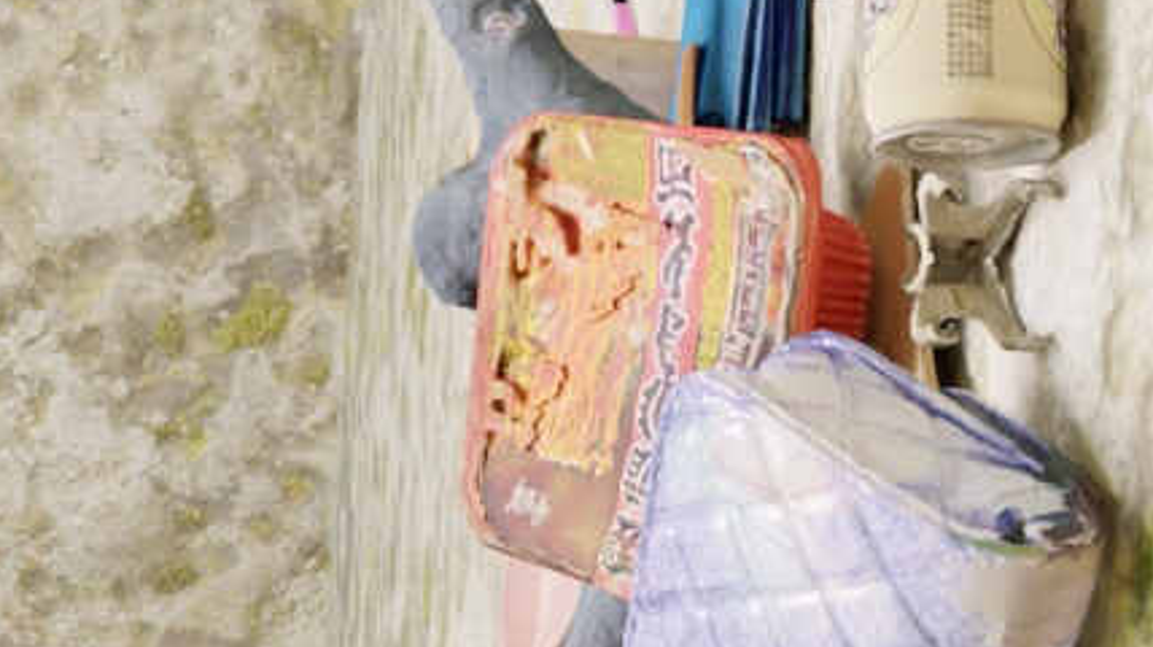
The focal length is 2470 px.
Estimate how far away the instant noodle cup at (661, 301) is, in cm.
86.9
